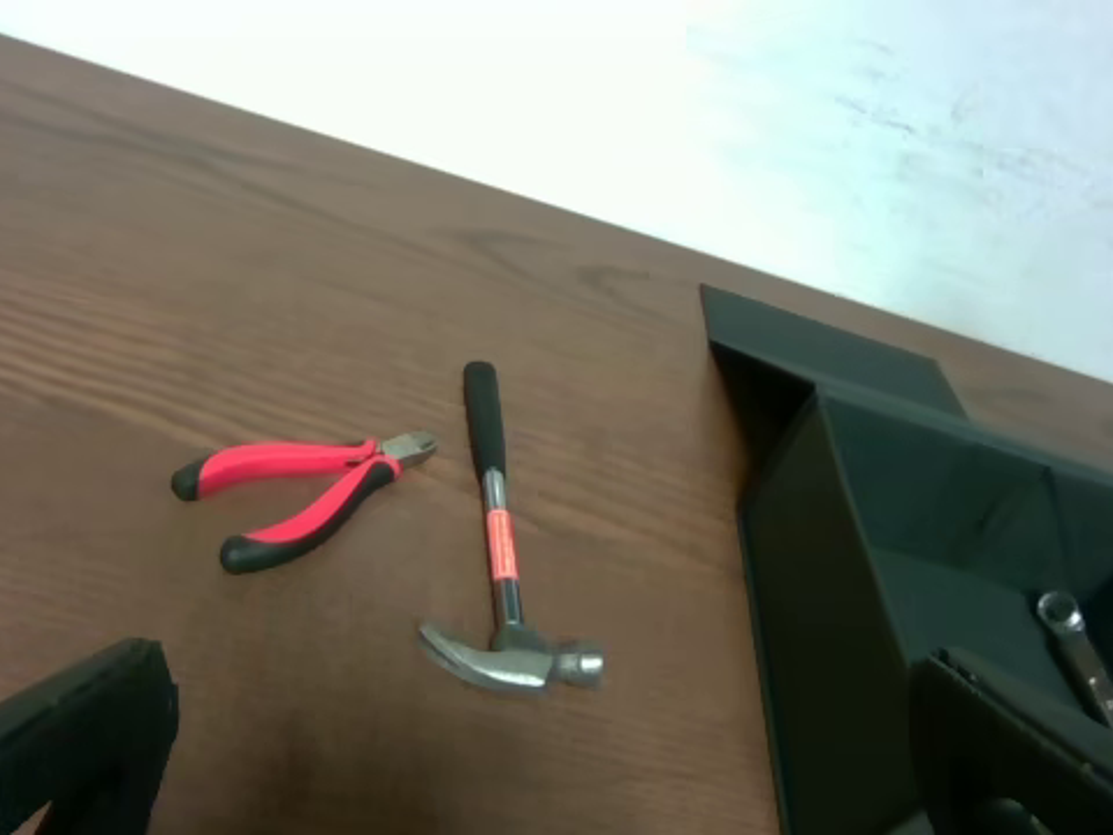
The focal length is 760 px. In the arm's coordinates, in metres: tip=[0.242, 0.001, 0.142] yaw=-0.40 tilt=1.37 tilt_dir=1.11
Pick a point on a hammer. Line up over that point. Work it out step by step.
Hammer: pixel (525, 662)
Spot straight below the gripper: below the picture
Gap right in the picture ~ 0.037 m
Gap up in the picture ~ 0.103 m
Picture right, in the arm's axes = (cos(yaw), sin(yaw)) = (cos(-0.40), sin(-0.40)) = (0.921, -0.389)
Picture up, in the arm's axes = (-sin(yaw), cos(yaw)) = (0.389, 0.921)
Move = gap right * picture right + gap up * picture up = 0.037 * (0.921, -0.389) + 0.103 * (0.389, 0.921) = (0.074, 0.080) m
Target = tip + move = (0.242, 0.001) + (0.074, 0.080) = (0.316, 0.081) m
Distance to move = sqrt(0.074**2 + 0.080**2) = 0.109 m
Lined up before moving (within 0.02 m)? 0.109 >= 0.02, so no
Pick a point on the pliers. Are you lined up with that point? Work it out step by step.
Pliers: pixel (376, 460)
Spot straight below the gripper: below the picture
Gap right in the picture ~ -0.031 m
Gap up in the picture ~ 0.184 m
Picture right, in the arm's axes = (cos(yaw), sin(yaw)) = (cos(-0.40), sin(-0.40)) = (0.921, -0.389)
Picture up, in the arm's axes = (-sin(yaw), cos(yaw)) = (0.389, 0.921)
Move = gap right * picture right + gap up * picture up = -0.031 * (0.921, -0.389) + 0.184 * (0.389, 0.921) = (0.043, 0.182) m
Target = tip + move = (0.242, 0.001) + (0.043, 0.182) = (0.285, 0.183) m
Distance to move = sqrt(0.043**2 + 0.182**2) = 0.187 m
Lined up (within 0.02 m)? 0.187 >= 0.02, so no
